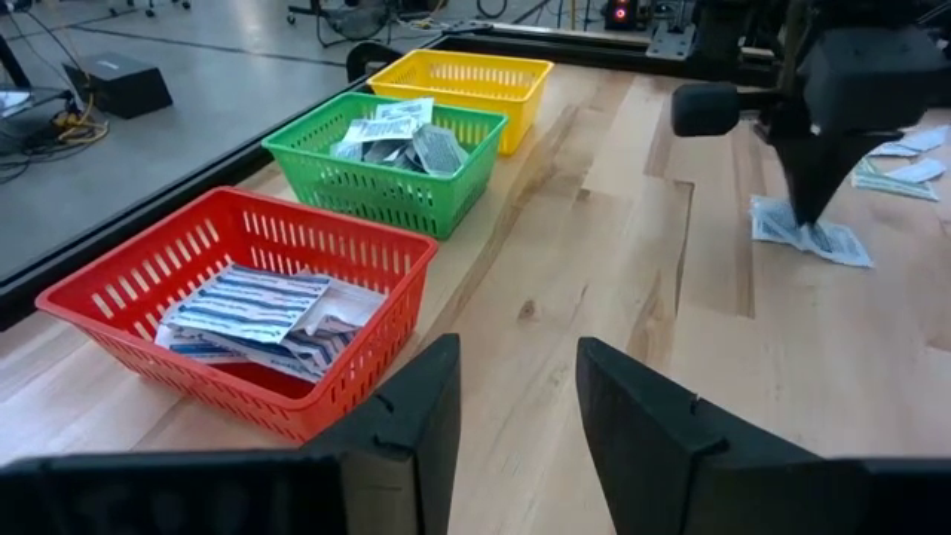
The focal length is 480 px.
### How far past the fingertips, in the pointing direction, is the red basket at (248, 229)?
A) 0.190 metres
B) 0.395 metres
A) 0.190 metres

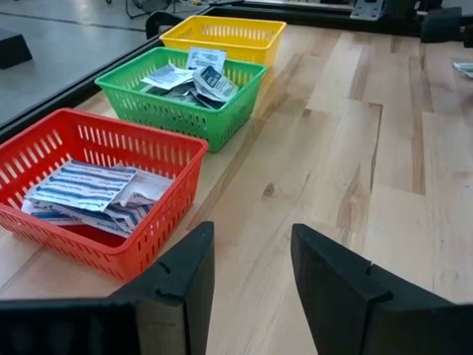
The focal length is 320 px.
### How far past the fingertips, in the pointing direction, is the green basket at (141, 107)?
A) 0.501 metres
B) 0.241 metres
B) 0.241 metres

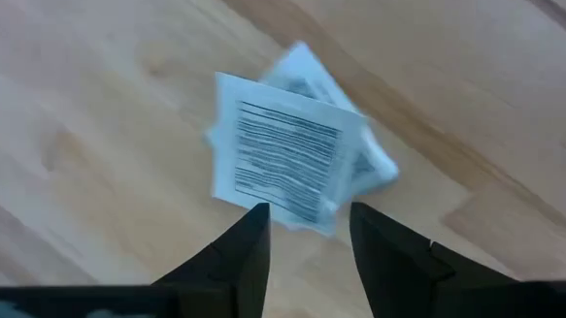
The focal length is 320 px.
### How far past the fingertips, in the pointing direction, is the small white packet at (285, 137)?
0.006 metres

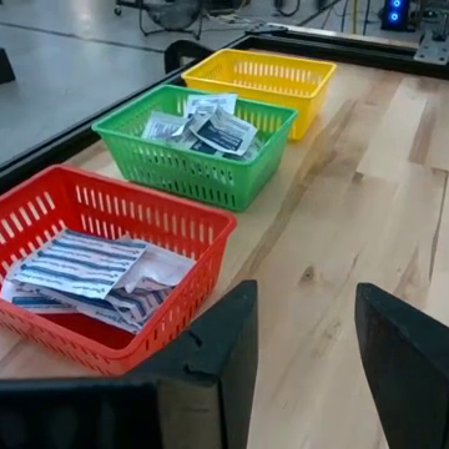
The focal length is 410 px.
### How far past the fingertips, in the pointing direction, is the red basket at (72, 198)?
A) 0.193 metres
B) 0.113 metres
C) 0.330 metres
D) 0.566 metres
A) 0.193 metres

